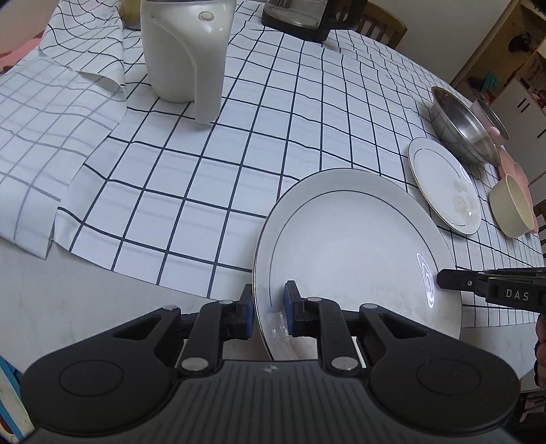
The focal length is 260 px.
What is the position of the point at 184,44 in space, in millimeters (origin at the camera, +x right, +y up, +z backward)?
(-67, 144, -154)

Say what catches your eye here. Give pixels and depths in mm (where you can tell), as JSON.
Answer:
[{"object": "white jug", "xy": [184, 51], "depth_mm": 170}, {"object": "cream bowl", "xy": [512, 208]}, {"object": "bare pale tabletop", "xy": [102, 294], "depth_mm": 154}, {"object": "dark grid", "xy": [239, 143], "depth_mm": 239}]

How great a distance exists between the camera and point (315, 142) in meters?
0.264

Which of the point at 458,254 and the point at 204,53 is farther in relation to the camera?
the point at 458,254

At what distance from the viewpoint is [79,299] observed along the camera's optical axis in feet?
0.481

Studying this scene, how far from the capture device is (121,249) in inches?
6.74

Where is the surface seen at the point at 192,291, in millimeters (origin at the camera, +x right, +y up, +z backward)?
(-56, -46, -173)

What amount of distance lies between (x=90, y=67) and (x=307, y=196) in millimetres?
313

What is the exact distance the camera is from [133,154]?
206 mm

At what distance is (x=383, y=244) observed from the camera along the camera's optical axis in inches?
8.22

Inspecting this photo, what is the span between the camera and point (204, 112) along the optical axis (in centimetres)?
21.2

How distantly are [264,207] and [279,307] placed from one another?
0.090 metres

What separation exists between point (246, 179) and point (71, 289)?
0.176 m

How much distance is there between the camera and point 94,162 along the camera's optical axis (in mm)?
183

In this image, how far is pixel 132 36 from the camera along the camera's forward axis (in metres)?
0.295

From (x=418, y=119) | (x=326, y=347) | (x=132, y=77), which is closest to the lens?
(x=326, y=347)

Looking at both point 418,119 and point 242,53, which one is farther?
point 418,119

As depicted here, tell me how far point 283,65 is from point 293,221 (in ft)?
0.901
